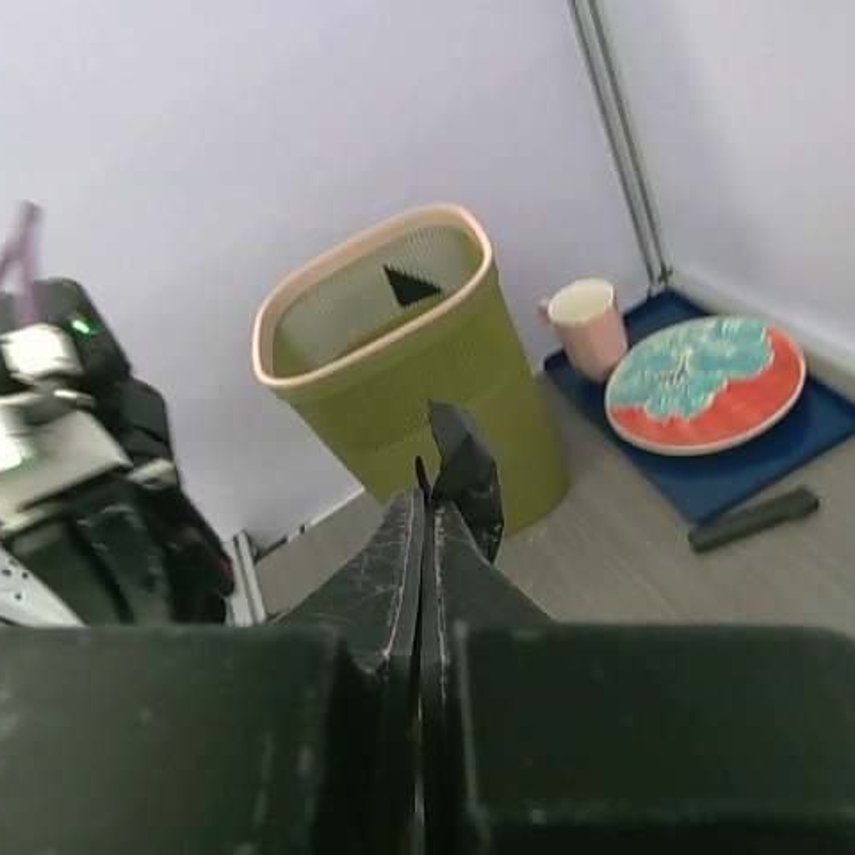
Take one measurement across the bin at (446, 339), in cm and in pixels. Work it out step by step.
Physical size ≈ 21.6 cm
Opposite edges: (308, 424), (522, 350)
Size in the image = sqrt((522 - 308)^2 + (424 - 350)^2) = 226 px
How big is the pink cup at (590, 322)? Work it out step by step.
Physical size ≈ 11.6 cm
Opposite edges: (567, 286), (617, 364)
Size in the image = sqrt((617 - 567)^2 + (364 - 286)^2) = 93 px
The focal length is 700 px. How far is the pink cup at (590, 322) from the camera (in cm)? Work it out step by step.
Depth = focal length * physical size / size in the image = 700 * 11.6 / 93 = 87.3 cm
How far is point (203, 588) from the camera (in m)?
0.350
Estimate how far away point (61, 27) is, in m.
0.658
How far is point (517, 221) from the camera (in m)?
0.935
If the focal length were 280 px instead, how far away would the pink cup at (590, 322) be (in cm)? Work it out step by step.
Depth = focal length * physical size / size in the image = 280 * 11.6 / 93 = 34.9 cm
